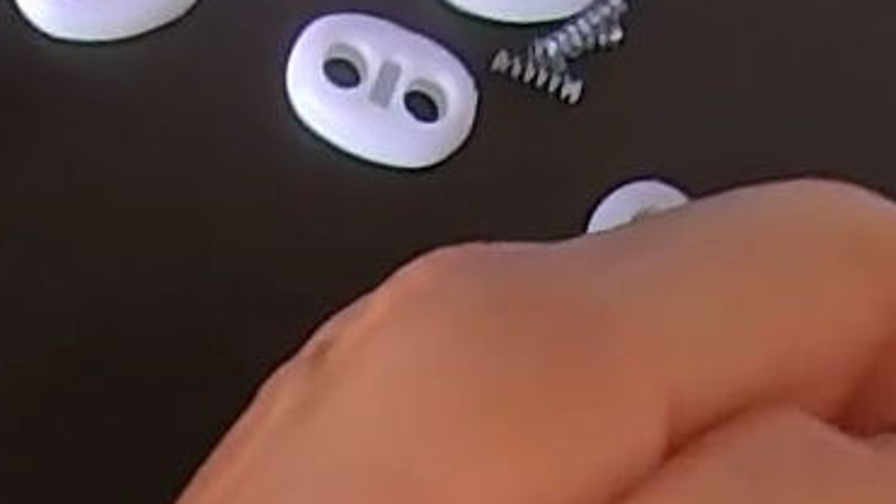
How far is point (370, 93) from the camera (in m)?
0.16
